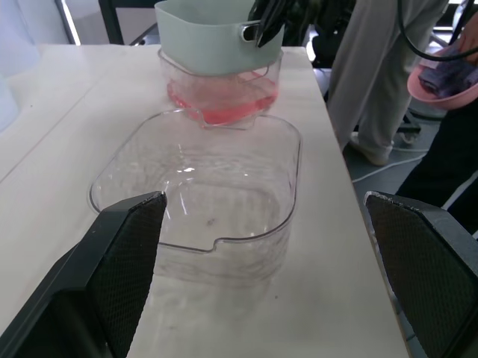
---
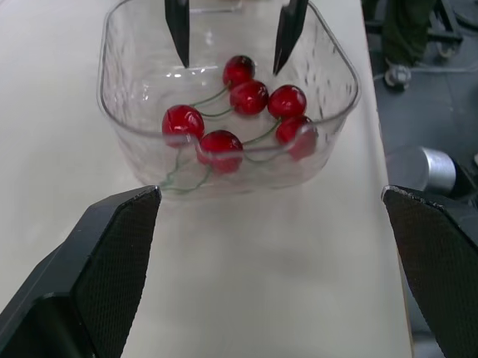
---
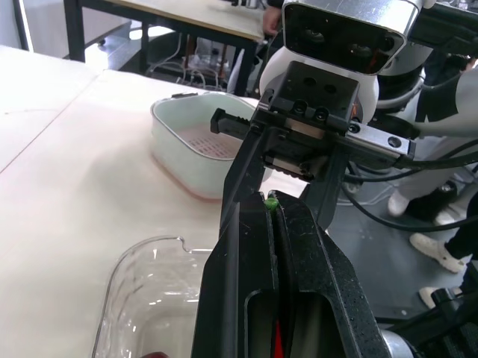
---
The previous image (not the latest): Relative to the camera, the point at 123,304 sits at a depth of 7 centimeters.
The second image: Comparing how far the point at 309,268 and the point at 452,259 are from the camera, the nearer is the point at 452,259.
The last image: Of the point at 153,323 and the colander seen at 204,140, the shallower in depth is the point at 153,323.
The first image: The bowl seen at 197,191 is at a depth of 31 centimeters.
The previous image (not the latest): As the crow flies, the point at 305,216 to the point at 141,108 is 16 centimeters.
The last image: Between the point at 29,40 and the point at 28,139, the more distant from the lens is the point at 29,40.
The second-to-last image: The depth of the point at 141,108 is 27 centimeters.
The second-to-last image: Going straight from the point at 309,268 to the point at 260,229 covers 4 centimeters.
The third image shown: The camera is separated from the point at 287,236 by 7 centimeters.
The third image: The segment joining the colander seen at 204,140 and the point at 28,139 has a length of 23 centimeters.
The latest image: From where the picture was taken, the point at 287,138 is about 14 centimeters away.
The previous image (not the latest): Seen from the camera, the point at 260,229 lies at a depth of 22 centimeters.
